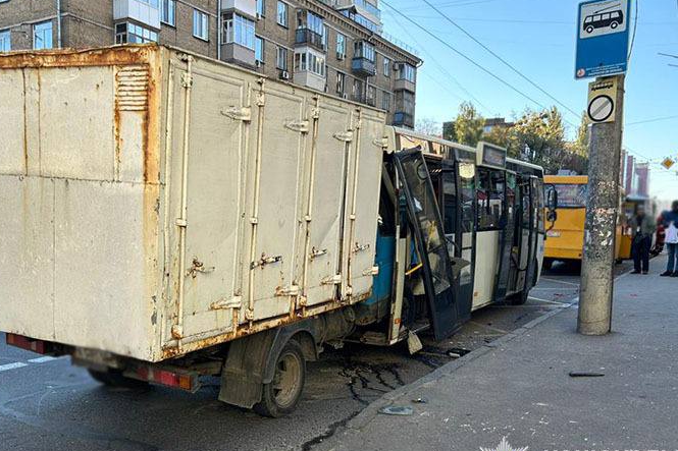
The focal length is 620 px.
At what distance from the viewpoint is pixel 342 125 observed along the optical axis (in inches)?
210

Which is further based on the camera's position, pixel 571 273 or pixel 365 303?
pixel 571 273

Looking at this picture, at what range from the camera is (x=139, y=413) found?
5066 mm

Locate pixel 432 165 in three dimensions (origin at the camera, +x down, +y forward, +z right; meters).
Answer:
(-0.71, 7.35, 1.10)

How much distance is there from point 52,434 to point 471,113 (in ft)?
172

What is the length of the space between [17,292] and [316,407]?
271 centimetres

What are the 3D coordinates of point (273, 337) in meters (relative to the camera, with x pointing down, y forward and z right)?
(0.87, 4.75, -0.51)

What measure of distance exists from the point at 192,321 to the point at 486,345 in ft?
16.1

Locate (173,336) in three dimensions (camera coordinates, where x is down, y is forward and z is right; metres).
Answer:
(0.68, 3.71, -1.01)

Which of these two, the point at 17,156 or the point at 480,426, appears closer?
the point at 17,156

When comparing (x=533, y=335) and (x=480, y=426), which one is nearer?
(x=480, y=426)

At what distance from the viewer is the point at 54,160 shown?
388cm

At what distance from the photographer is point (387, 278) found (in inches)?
257

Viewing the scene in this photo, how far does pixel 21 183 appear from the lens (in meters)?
4.01

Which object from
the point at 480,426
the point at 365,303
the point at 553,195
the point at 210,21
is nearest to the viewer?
the point at 480,426

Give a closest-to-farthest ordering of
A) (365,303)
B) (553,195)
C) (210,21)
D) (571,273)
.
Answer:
(365,303)
(553,195)
(571,273)
(210,21)

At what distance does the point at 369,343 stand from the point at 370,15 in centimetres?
6593

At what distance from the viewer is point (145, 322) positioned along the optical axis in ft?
11.8

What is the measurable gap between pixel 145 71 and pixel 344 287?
104 inches

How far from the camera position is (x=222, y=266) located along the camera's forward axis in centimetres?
405

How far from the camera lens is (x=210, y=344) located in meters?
4.05

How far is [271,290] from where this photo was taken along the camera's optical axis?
179 inches

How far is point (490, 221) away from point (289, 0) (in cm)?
4006
